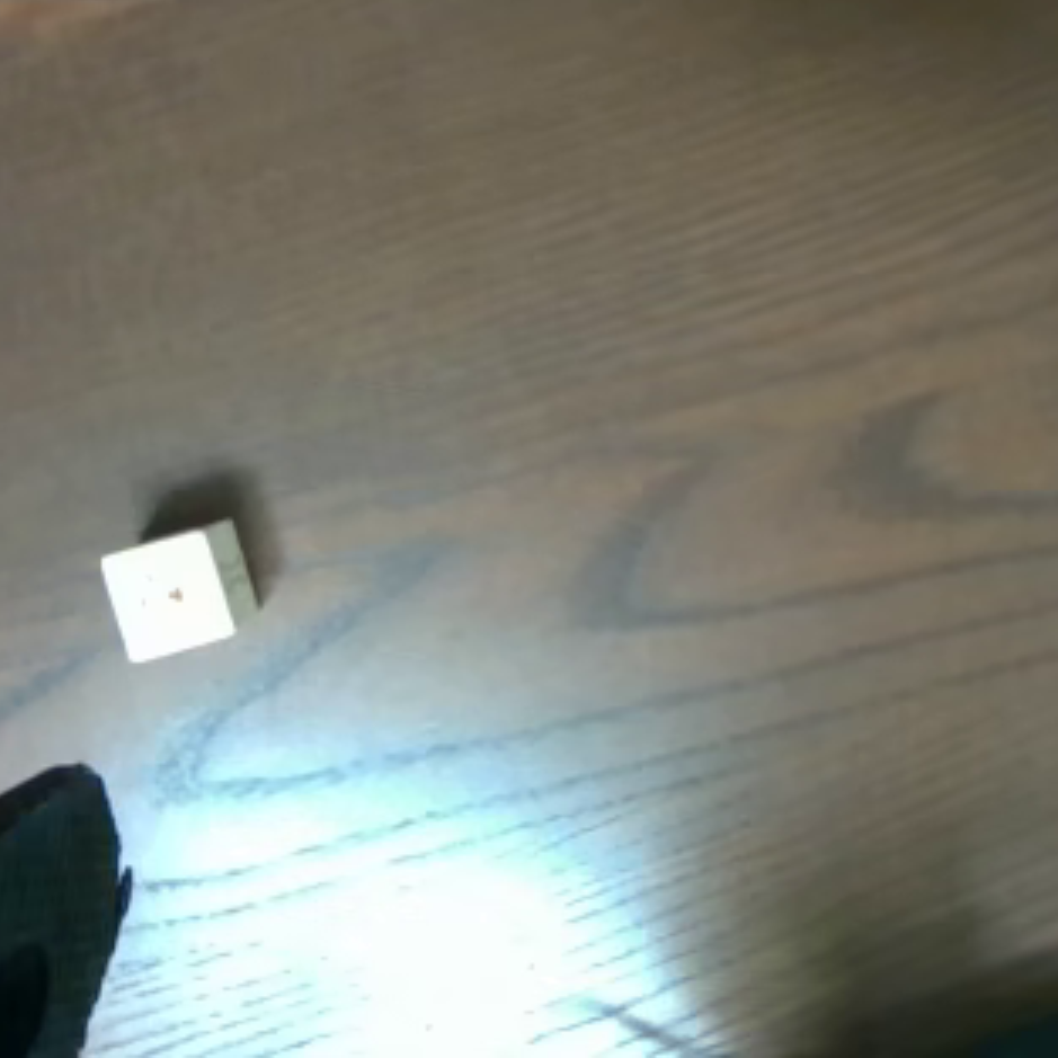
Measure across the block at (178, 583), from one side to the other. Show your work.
Physical size ~ 3.1 cm
Edges: (165, 538), (197, 644)
Apparent size = sqrt((197 - 165)**2 + (644 - 538)**2) = 111 px
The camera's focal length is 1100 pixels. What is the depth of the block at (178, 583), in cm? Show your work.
Distance from the camera = focal length * physical size / apparent size = 1100 * 3.1 / 111 = 30.7 cm
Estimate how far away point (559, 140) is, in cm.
33.3
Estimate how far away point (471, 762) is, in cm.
33.9
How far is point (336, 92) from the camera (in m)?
0.33
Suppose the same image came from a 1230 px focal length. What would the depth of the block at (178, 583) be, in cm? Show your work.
Distance from the camera = focal length * physical size / apparent size = 1230 * 3.1 / 111 = 34.4 cm
